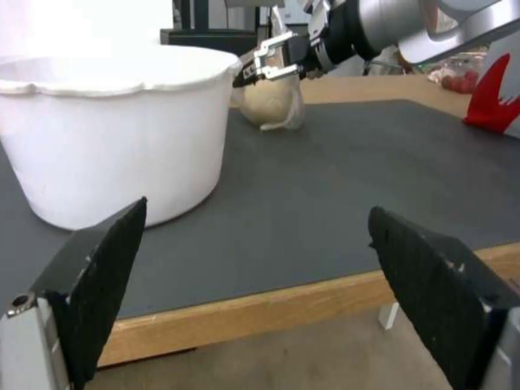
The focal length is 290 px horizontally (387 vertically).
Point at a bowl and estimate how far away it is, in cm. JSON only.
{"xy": [103, 131], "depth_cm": 20.6}
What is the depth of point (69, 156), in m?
0.21
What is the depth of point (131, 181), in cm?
23.1
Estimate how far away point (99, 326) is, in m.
0.09
